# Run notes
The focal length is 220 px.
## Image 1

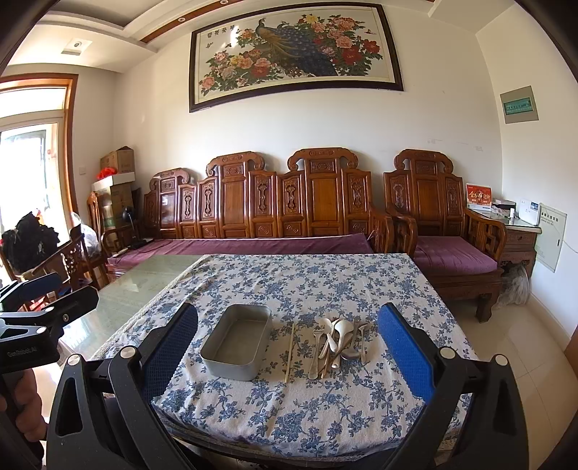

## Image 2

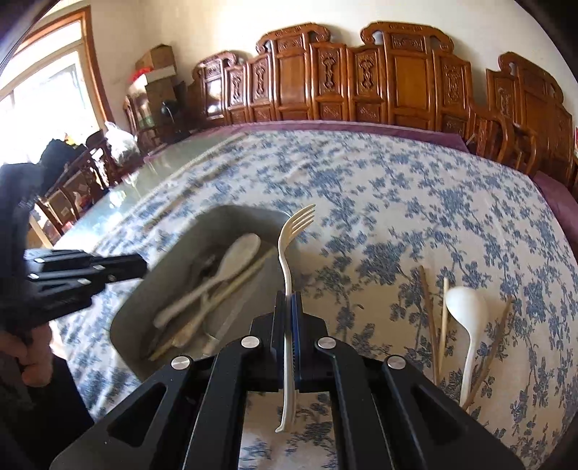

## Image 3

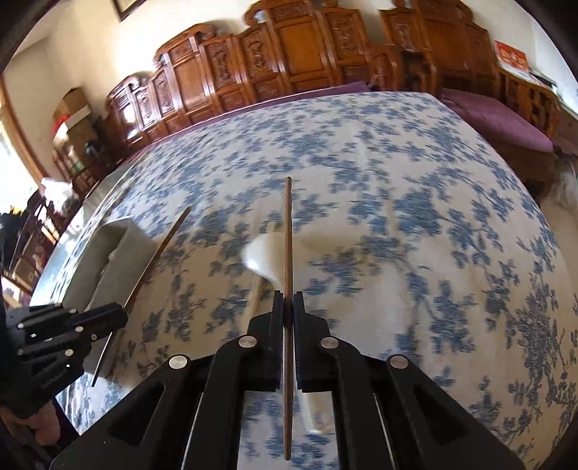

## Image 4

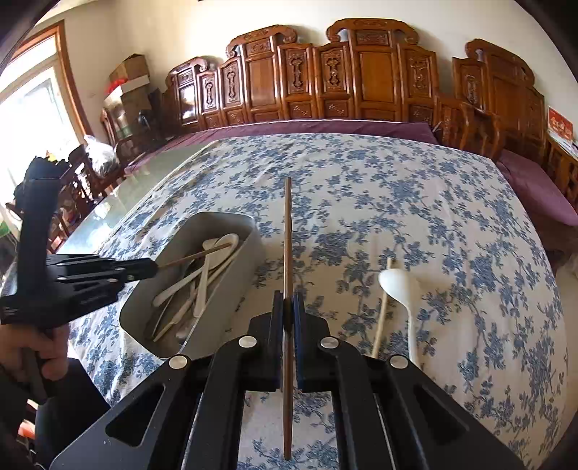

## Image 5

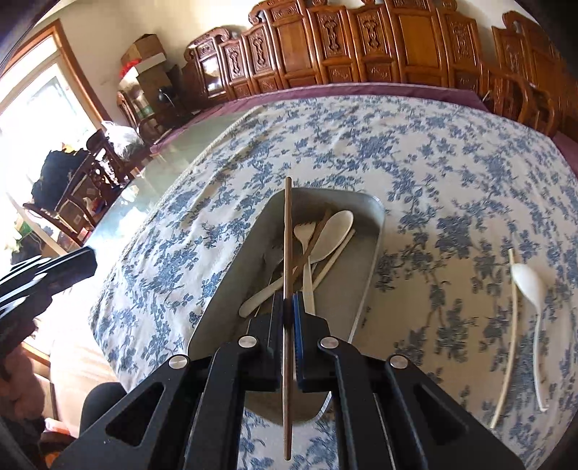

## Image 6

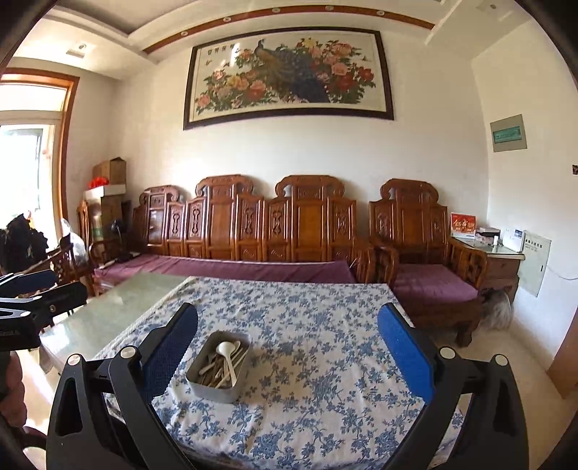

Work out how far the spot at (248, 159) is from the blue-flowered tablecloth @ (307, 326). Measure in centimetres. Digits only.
144.2
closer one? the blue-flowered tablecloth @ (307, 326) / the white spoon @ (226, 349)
white spoon
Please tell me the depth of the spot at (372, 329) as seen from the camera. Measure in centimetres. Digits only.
65.4
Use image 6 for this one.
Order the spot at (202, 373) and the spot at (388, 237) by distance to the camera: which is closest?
spot at (202, 373)
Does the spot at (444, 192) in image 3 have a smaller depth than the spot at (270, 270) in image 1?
Yes.
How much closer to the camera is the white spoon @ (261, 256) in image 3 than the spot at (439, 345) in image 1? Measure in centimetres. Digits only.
23.2
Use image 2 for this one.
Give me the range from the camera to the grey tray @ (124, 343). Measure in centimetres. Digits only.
16.3
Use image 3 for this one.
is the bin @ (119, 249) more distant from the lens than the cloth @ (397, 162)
No.
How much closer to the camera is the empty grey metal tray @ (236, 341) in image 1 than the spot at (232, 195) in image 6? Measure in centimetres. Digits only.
122.6
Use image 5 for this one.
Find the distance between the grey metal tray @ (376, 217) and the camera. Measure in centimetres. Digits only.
20.8
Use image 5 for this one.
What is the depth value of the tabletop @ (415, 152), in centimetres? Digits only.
29.9
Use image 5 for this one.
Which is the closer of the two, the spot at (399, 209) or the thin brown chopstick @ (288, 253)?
thin brown chopstick @ (288, 253)
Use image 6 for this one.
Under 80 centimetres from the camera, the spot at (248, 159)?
No.
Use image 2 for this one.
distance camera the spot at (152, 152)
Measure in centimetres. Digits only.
137.3
